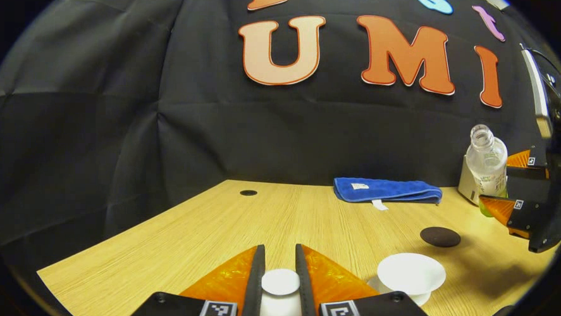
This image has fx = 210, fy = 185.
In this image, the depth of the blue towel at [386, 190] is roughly 58.3 centimetres.
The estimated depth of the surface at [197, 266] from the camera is 24.6 centimetres.
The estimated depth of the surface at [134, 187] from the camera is 52.7 centimetres.
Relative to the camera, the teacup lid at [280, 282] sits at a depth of 9.4 centimetres.
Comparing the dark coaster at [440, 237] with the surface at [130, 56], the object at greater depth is the surface at [130, 56].
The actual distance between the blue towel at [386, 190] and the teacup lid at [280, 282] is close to 59.9 centimetres.
